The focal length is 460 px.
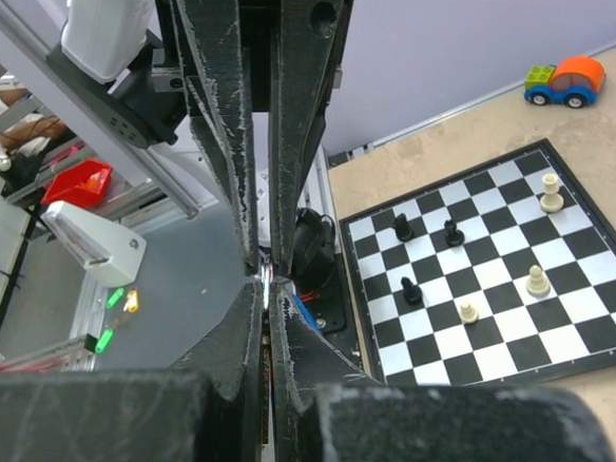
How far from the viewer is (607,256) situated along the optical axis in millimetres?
540

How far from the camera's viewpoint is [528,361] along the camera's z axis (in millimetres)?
510

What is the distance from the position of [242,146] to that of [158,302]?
0.761 metres

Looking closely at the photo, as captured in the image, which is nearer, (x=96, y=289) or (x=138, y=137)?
(x=138, y=137)

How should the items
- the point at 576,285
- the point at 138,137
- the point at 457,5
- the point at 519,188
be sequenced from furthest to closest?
the point at 457,5
the point at 519,188
the point at 576,285
the point at 138,137

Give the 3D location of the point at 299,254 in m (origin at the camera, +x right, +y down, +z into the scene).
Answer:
(-0.013, 0.031, 0.605)

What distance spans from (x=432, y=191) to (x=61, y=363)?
74.8 cm

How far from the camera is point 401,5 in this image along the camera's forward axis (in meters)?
0.717

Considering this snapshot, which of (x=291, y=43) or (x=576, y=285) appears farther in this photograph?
(x=576, y=285)

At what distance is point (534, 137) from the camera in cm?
70.0

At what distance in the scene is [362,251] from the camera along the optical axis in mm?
690

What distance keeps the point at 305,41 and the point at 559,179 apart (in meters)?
0.527

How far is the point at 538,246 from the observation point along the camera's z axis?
581 millimetres

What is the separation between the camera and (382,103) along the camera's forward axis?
0.842 m

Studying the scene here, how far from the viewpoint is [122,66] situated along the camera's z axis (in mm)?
412

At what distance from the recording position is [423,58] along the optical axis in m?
0.782

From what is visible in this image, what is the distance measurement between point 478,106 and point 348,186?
0.869 ft

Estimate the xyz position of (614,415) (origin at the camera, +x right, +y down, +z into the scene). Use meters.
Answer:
(0.301, 0.181, 0.470)

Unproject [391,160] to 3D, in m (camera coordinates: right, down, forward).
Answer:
(0.141, -0.120, 0.799)

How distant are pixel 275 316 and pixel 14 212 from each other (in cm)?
332.0

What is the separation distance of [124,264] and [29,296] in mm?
2049

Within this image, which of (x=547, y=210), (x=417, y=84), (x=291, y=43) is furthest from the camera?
(x=417, y=84)

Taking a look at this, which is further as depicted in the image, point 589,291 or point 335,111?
point 335,111
